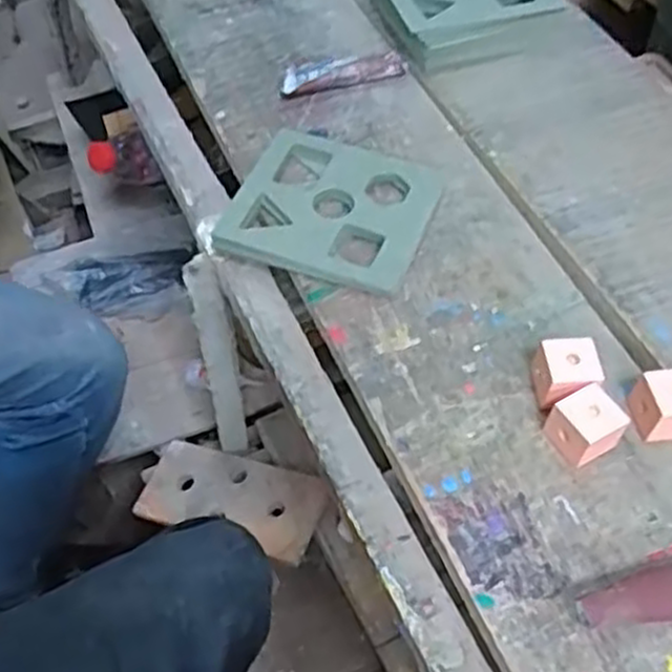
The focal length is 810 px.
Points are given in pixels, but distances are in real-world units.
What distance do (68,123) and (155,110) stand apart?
1.781 ft

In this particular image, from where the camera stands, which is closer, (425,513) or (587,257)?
(425,513)

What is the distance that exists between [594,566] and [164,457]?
535 mm

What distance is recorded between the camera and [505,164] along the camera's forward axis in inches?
25.10

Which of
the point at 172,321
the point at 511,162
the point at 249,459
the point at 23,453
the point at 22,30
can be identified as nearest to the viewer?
the point at 511,162

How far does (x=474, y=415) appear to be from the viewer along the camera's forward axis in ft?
1.653

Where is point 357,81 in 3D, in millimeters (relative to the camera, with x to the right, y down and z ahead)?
(18, -212, 692)

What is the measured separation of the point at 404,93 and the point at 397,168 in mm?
103

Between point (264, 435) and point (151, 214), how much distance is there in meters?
0.364

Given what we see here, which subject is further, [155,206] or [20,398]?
[155,206]

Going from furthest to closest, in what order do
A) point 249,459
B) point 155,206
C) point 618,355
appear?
point 155,206 > point 249,459 > point 618,355

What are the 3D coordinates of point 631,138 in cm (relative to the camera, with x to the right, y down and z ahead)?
(23.3, -15.5, 65.9)

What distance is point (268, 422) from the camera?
0.862m

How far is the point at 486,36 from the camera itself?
70.5 cm

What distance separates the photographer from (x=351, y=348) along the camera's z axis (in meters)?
0.535

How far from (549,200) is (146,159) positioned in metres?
0.528

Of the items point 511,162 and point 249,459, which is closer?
point 511,162

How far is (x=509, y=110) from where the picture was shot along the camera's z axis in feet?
2.215

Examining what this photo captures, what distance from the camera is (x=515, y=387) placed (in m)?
0.516

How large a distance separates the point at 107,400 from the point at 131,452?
0.579ft

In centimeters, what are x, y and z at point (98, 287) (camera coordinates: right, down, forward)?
(-28.1, -5.8, 95.3)

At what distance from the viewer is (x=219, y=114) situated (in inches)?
26.46

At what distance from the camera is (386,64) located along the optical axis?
69.4 centimetres
